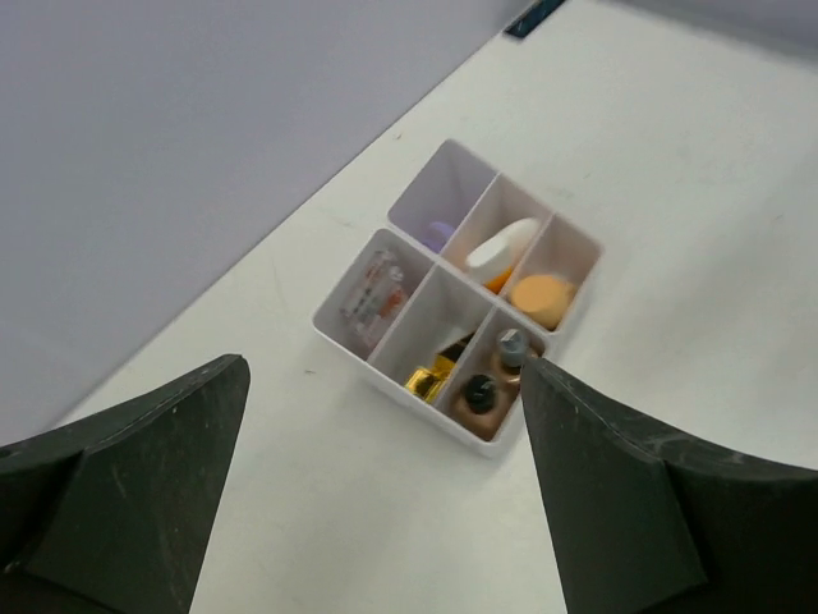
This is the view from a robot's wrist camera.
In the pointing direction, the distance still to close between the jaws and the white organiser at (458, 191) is 283 millimetres.
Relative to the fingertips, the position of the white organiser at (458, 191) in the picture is higher.
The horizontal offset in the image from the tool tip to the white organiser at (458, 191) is 55 millimetres to the right.
